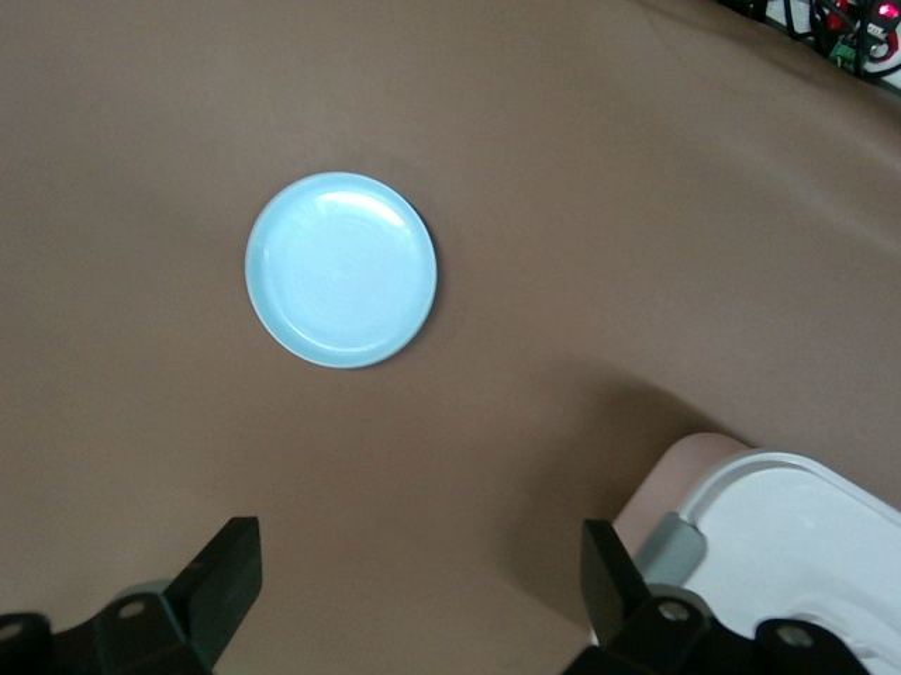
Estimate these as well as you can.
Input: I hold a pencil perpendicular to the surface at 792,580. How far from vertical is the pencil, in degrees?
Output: 2 degrees
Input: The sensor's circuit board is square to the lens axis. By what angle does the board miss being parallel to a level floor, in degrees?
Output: 8 degrees
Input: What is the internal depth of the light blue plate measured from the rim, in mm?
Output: 10 millimetres
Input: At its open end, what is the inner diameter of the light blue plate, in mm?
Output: 172 millimetres
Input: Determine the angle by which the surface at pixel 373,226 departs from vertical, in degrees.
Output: 85 degrees
